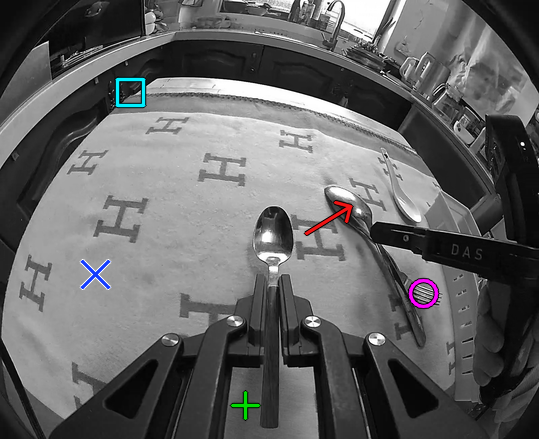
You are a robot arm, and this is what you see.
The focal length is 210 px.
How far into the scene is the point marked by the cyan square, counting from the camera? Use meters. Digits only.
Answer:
0.380
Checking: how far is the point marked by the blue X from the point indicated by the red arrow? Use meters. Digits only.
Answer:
0.236
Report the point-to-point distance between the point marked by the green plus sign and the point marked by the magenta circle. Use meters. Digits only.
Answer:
0.200
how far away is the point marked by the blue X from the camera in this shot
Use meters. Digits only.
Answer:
0.113
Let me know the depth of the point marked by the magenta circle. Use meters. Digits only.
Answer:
0.170
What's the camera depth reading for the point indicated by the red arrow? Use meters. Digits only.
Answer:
0.196
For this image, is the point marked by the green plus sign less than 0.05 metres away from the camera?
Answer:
No
